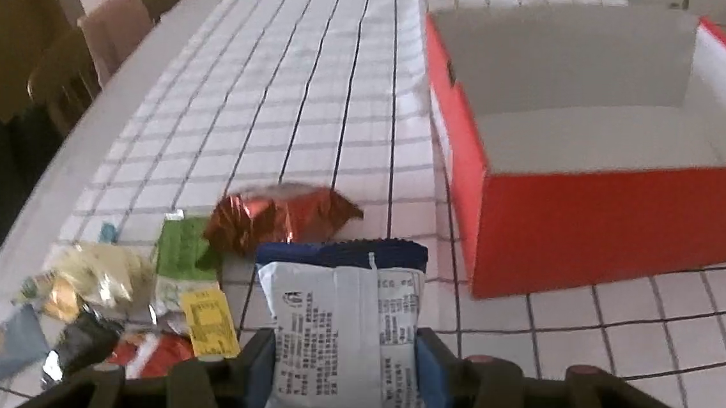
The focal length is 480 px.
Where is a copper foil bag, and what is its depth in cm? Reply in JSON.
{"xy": [284, 213], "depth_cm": 29.7}
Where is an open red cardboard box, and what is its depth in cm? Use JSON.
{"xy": [631, 182], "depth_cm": 20.8}
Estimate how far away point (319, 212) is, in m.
0.31
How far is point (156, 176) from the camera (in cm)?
43.0
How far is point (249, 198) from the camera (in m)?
0.31
